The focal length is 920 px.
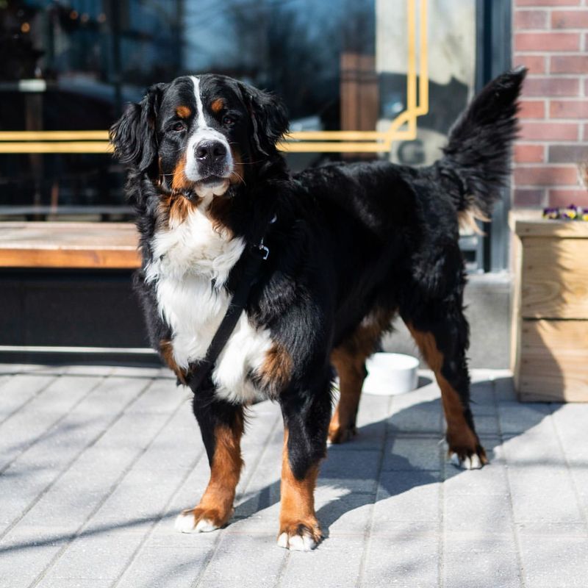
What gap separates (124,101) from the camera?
6.00 meters

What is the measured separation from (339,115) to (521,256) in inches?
61.1

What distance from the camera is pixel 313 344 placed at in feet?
9.61

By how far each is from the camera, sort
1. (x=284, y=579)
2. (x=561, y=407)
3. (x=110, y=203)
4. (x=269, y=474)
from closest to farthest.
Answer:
(x=284, y=579) → (x=269, y=474) → (x=561, y=407) → (x=110, y=203)

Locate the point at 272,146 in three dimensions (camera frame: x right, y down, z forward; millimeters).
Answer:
(-69, -471, 2945)

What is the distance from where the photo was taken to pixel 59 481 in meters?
3.46

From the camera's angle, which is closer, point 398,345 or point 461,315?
point 461,315

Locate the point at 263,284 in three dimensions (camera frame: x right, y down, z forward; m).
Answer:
(-0.10, -0.03, 2.91)

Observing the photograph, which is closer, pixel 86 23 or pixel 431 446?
pixel 431 446

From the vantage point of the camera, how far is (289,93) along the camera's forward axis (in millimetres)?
5473

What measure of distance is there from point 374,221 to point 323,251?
0.41 m

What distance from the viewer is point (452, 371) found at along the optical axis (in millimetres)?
3639

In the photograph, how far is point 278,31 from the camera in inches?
217

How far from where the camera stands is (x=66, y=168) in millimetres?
5730

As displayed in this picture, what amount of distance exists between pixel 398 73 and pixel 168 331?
8.61ft

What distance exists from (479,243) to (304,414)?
2.28 metres

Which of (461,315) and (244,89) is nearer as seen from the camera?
(244,89)

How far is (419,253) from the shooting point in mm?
3596

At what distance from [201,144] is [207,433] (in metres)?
0.99

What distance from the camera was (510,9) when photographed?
470 cm

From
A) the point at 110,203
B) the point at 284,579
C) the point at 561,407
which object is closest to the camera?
the point at 284,579

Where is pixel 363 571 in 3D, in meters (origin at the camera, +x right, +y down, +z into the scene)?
(0.20, 0.81, 2.70)

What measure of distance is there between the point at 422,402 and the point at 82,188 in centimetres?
269
